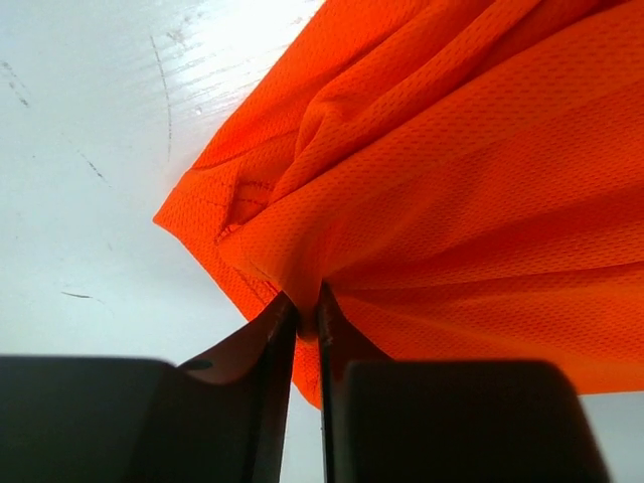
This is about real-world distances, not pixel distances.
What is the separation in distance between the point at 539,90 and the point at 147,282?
0.154 meters

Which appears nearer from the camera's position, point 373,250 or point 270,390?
point 270,390

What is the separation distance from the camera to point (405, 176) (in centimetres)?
10.8

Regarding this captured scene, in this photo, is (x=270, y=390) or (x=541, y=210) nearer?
(x=270, y=390)

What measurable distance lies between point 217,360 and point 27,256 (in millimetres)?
140

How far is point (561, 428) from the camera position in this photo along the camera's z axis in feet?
0.101

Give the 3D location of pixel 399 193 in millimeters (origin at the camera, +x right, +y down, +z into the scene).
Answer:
(24, -16, 120)

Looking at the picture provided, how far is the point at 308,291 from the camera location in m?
0.134

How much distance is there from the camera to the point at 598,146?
0.359ft

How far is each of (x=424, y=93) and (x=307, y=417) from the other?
0.529ft

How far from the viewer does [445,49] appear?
0.320 feet

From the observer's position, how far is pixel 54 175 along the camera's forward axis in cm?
14.4

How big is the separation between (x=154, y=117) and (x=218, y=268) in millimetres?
56

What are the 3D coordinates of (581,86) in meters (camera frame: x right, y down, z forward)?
(0.063, -0.039, 0.095)

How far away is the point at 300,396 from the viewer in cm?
18.9

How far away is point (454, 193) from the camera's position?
12.1cm

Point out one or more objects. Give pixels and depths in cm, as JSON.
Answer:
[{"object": "table", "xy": [253, 30], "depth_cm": 10.9}, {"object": "shorts", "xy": [453, 151], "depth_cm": 10.3}]
